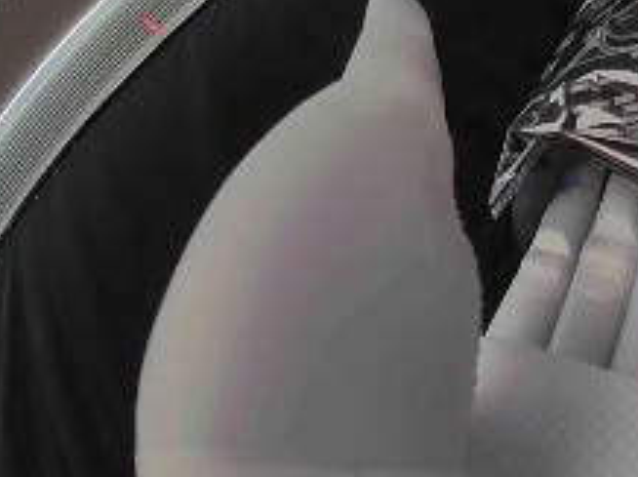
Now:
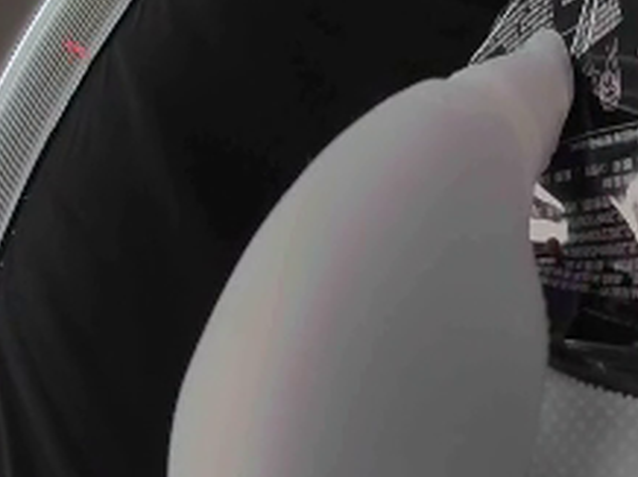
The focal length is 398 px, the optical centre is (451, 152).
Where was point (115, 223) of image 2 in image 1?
[162, 191]
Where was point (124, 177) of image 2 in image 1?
[178, 151]
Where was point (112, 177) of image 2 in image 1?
[166, 149]
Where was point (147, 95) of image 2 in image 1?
[213, 85]
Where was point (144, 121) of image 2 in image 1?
[206, 107]
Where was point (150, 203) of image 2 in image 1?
[200, 181]
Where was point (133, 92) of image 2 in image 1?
[199, 78]
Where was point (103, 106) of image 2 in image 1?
[168, 84]
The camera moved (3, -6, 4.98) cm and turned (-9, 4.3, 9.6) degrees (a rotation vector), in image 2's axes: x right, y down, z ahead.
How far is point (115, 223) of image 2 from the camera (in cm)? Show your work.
Same point in image 1: (162, 191)
Lens distortion: too large to triangulate
Depth ≈ 73.3 cm
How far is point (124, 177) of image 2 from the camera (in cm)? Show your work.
Same point in image 1: (178, 151)
Lens distortion: too large to triangulate
Depth ≈ 77.8 cm
